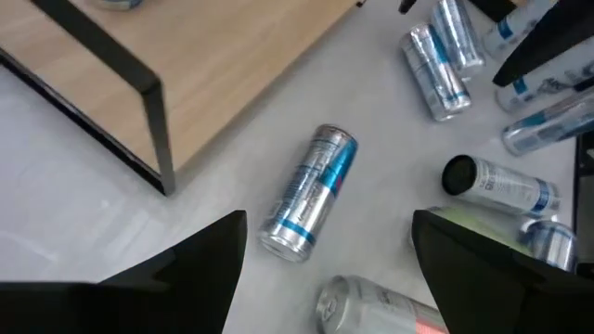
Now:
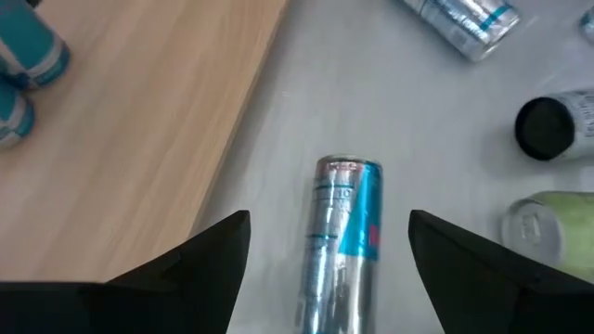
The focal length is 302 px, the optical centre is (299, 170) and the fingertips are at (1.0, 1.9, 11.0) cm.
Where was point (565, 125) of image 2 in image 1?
[471, 176]
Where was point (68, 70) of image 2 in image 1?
out of view
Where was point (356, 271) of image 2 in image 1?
[323, 194]
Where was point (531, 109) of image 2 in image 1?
[458, 160]
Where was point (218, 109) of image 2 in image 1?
[270, 61]
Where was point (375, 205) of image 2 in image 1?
[347, 164]
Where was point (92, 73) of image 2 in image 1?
out of view
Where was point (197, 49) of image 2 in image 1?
[269, 18]
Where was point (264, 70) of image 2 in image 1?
[300, 58]
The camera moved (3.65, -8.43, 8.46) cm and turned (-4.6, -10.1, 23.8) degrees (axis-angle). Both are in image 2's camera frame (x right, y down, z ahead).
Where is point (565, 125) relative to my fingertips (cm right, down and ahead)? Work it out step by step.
Same point in image 1: (471, 176)
Lens distortion: small
Without the rotation = (471, 176) rotated by (4.6, 10.1, -23.8) degrees = (531, 60)
Shift in y = 60 - 125 = -65 px
Pixels from centre = 60 - 170 = -110 px
Depth = (focal length · move down - pixels from centre · move ahead) / shift = (302 · (-8.43) - (-110) · 8.46) / (-65) = (-2545.86 - (-930.6)) / (-65) = -1615.26 / (-65) = 24.9 cm
Right of the camera ≈ 22.3 cm
Down from the camera ≈ -3.7 cm
Offset = (right, down, depth) - fingertips = (22.3, -3.7, 24.9) - (1.0, 1.9, 11.0) = (21.3, -5.6, 13.9) cm
Would closing now pinch that exact spot? no
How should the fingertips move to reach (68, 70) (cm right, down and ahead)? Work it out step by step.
Same point in image 1: out of view, so can't triangulate
Depth ≈ 23.5 cm
Right of the camera ≈ -18.3 cm
Down from the camera ≈ -7.9 cm
Offset = (right, down, depth) - fingertips = (-18.3, -7.9, 23.5) - (1.0, 1.9, 11.0) = (-19.3, -9.8, 12.5) cm
Would closing now pinch that exact spot? no
